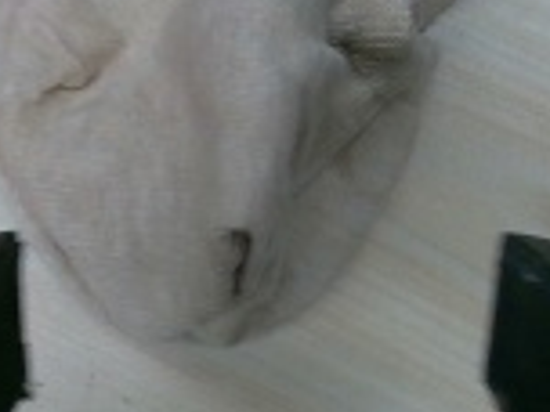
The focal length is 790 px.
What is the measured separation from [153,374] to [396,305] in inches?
2.33

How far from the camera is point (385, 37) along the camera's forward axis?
153mm

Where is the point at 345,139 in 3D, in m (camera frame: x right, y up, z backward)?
(0.014, 0.014, -0.171)

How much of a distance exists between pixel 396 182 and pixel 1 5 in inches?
3.82

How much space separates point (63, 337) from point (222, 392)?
41mm

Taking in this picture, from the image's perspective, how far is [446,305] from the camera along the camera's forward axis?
0.603 feet

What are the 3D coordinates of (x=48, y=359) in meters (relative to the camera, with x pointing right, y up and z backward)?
(-0.055, -0.038, -0.186)

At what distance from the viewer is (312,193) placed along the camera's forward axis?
17.4 centimetres

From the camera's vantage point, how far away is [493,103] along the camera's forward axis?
181 mm

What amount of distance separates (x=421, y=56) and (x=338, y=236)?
4.3 centimetres

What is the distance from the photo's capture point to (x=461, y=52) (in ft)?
0.593

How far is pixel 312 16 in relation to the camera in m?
0.149

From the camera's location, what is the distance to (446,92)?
181 millimetres

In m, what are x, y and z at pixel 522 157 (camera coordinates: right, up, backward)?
(0.054, 0.011, -0.182)

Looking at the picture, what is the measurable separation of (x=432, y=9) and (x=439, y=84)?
0.65 inches

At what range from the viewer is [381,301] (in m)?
0.184

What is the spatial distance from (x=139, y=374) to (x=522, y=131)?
104 millimetres

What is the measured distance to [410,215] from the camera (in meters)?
0.182
